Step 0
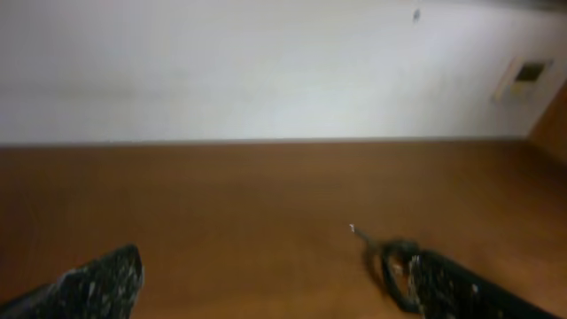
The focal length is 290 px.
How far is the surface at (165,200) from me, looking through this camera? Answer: About 0.554 meters.
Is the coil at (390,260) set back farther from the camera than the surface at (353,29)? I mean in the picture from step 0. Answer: No.
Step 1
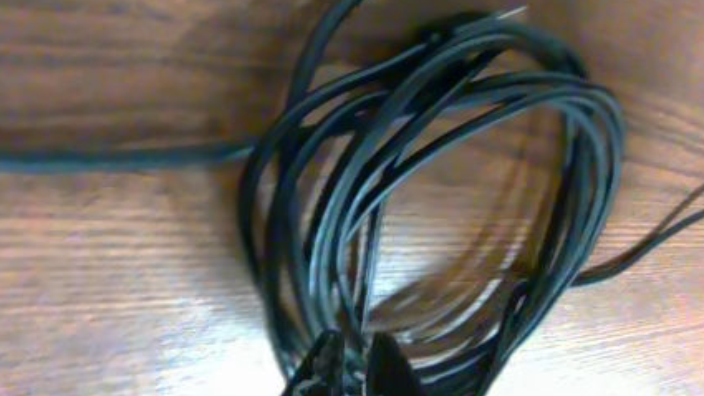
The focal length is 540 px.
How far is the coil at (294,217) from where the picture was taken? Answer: About 0.126 meters.
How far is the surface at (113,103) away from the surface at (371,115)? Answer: About 0.056 meters.
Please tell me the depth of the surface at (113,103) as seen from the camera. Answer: About 0.104 meters.
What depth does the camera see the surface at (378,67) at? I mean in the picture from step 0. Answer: About 0.711 meters.
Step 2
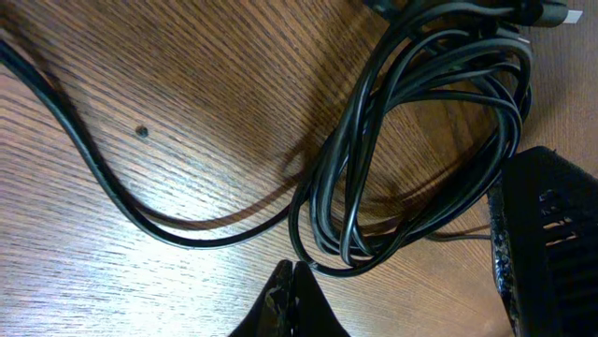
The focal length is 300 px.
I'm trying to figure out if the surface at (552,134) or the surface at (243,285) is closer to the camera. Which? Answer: The surface at (243,285).
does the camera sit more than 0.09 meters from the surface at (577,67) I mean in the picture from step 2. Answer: Yes.
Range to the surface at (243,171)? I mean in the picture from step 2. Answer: About 0.102 meters.
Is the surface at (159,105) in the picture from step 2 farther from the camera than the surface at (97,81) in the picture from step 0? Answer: No.
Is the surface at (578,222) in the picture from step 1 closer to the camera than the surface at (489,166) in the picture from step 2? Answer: No.
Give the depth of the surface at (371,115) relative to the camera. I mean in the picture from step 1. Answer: About 0.128 meters.
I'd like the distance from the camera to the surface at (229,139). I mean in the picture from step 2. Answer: About 0.093 meters.
